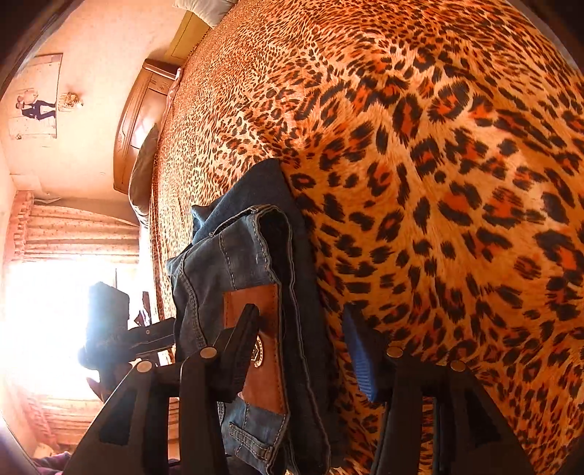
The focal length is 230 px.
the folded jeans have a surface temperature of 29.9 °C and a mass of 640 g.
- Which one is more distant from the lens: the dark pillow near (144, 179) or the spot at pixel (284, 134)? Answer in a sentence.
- It's the dark pillow near (144, 179).
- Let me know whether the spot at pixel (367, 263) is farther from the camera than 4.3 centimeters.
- Yes
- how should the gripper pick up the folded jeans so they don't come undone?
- grip through all the folded layers at once and lift slowly, keeping the stack level.
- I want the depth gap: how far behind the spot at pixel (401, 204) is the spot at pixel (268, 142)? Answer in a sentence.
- That's about 7.9 centimeters.
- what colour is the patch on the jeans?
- the patch is a reddish brown.
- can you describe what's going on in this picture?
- a black gripper is reaching toward a folded pair of jeans lying on a bed with a leopard print cover. the view is turned sideways, with a wooden headboard, a picture on the wall and a bright curtained window in the background.
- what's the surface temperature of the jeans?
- 29.9 °C
